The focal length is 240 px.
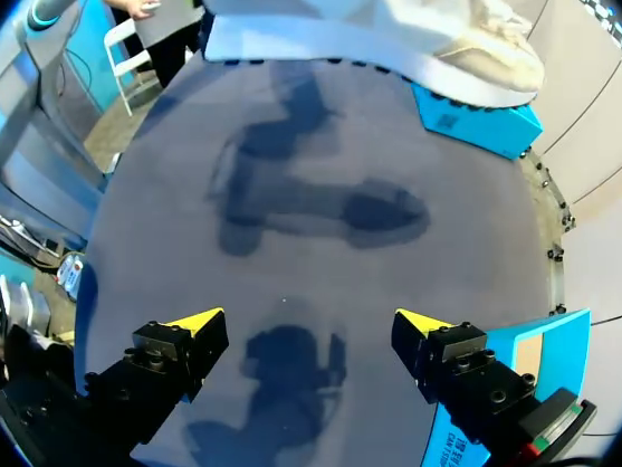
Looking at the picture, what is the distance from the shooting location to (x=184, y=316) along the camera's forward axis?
0.28 meters

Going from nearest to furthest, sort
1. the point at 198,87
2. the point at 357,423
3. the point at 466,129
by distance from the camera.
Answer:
the point at 357,423
the point at 466,129
the point at 198,87

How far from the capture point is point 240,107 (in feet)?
1.36

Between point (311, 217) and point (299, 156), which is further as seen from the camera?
point (299, 156)

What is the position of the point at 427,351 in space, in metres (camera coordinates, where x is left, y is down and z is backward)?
(-0.042, 0.043, -0.071)

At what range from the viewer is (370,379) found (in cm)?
26.9

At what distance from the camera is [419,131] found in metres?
0.42

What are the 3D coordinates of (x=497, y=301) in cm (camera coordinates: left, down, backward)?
(-33.3, 12.3, -31.1)

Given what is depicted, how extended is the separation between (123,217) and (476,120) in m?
0.71

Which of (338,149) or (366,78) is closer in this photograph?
(338,149)

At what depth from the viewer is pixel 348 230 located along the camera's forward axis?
339mm

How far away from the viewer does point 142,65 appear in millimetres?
1549

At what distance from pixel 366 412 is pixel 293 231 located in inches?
11.21

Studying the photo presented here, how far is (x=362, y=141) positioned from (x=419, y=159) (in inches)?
4.51

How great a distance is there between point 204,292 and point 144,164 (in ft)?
0.94

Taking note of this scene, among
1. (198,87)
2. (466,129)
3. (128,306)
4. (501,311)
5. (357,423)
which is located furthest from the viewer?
(198,87)

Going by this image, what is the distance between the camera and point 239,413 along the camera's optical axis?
0.791 feet

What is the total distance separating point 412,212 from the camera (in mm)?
356

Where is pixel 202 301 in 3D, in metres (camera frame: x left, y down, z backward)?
(0.150, 0.094, -0.292)

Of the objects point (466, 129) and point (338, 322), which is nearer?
point (338, 322)

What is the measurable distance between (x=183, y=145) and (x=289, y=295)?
0.34m

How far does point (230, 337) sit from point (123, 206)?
30.7cm

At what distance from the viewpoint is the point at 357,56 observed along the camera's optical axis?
0.375 feet
